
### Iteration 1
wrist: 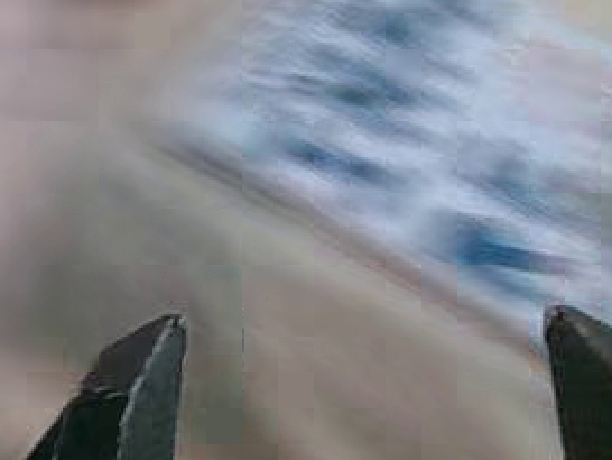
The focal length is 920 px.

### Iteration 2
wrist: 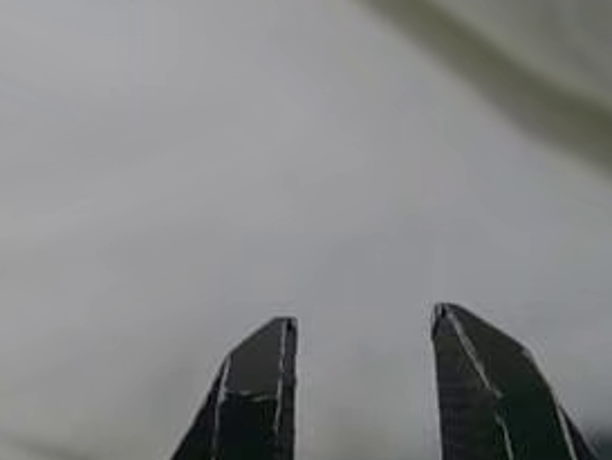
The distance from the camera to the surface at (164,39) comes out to 0.203m.
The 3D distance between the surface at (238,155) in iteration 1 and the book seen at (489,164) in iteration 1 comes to 0.085m.
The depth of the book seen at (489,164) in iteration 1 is 0.304m.

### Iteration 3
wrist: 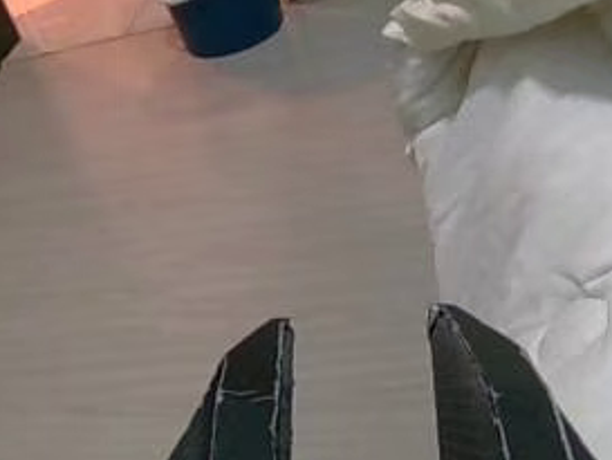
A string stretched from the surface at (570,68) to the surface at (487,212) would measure 0.093m.
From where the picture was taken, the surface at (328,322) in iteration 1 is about 0.279m away.
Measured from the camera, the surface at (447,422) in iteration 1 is 0.286m away.
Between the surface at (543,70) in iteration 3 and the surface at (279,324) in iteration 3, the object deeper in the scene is the surface at (543,70) in iteration 3.
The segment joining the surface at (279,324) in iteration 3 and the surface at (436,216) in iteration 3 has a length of 0.522m.
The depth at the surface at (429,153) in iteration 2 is 0.183m.
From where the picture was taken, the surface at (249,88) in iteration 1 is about 0.290m away.
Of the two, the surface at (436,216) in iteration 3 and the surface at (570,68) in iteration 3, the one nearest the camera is the surface at (570,68) in iteration 3.
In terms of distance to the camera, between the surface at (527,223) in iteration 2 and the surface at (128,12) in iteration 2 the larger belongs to the surface at (128,12) in iteration 2.
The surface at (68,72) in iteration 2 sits 0.197m from the camera.
